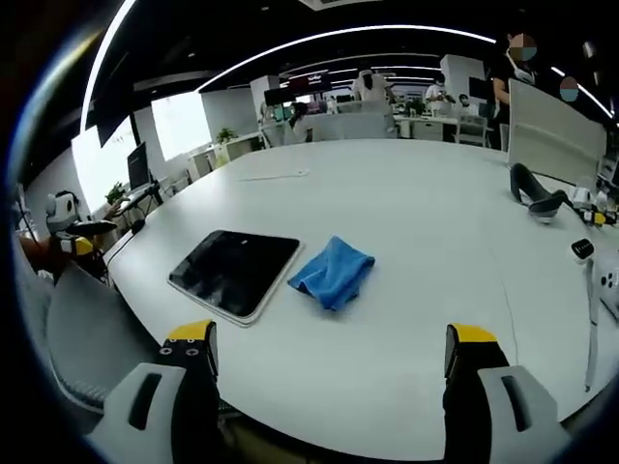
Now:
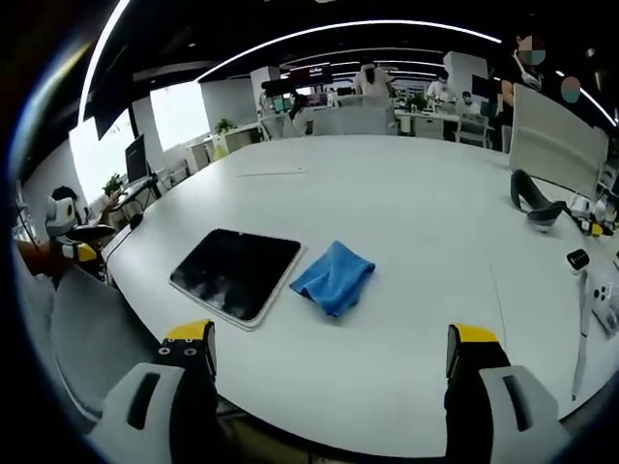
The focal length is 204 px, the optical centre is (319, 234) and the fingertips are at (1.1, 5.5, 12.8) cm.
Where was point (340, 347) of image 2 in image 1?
[339, 343]
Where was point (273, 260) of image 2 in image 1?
[271, 258]
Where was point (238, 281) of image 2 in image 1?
[236, 279]
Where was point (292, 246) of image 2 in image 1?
[291, 243]
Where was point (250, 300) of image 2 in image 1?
[246, 296]
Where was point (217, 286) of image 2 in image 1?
[214, 284]
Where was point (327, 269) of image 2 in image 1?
[325, 264]
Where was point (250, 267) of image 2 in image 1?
[249, 265]
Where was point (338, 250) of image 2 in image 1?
[336, 245]
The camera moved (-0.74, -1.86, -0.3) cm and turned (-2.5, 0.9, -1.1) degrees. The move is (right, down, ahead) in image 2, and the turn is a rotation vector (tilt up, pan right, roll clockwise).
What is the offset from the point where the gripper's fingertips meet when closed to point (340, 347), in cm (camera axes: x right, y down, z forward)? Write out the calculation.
In image 1: (339, 343)
Lens distortion: too large to triangulate
Depth by eye ≈ 19.3 cm
Right of the camera ≈ 2.3 cm
Down from the camera ≈ 12.1 cm
From the fingertips = (right, down, depth) - fingertips = (2.3, 12.1, 19.3) - (1.1, 5.5, 12.8) = (1.2, 6.6, 6.5) cm
Between the fingers? no
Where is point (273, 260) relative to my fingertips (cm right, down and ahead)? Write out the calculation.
In image 1: (271, 258)
Lens distortion: small
Corrected for the turn = (271, 258) rotated by (2.5, -0.9, 1.1) degrees = (267, 248)
Disparity in y = 248 - 260 = -12 px
Pixels from centre = 248 - 234 = 14 px
Depth = (focal length · move down - pixels from centre · move ahead) / disparity = (204 · (-1.86) - 14 · (-0.3)) / (-12) = (-379.44 - (-4.2)) / (-12) = -375.24 / (-12) = 31.3 cm
Right of the camera ≈ -7.2 cm
Down from the camera ≈ 4.0 cm
From the fingertips = (right, down, depth) - fingertips = (-7.2, 4.0, 31.3) - (1.1, 5.5, 12.8) = (-8.3, -1.5, 18.5) cm
Between the fingers? no
